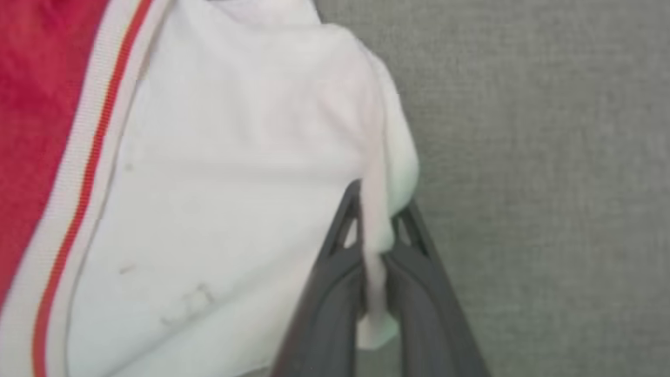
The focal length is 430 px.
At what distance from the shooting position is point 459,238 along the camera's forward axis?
148 millimetres

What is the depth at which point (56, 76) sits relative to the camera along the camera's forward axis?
169mm

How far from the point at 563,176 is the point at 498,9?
7.0cm

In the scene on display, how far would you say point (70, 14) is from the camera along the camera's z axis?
167 millimetres

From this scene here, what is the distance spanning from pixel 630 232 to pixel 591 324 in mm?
36

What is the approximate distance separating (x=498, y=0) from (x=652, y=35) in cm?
6.4

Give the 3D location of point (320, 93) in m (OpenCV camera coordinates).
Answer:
(-0.005, -0.031, 0.139)

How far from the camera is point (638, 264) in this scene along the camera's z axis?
0.15 meters

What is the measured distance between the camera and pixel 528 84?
153mm

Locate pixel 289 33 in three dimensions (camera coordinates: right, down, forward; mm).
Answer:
(-16, -56, 152)

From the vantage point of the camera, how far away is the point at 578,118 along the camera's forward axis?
15.0cm

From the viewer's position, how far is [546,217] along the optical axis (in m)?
0.15

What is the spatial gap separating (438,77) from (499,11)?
38 mm

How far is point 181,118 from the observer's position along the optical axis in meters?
0.16

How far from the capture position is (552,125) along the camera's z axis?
0.494 ft

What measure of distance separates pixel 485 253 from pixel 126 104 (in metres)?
0.14

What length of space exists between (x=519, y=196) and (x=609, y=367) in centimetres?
6.9

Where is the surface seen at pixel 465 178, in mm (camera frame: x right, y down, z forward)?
(47, -4, 150)
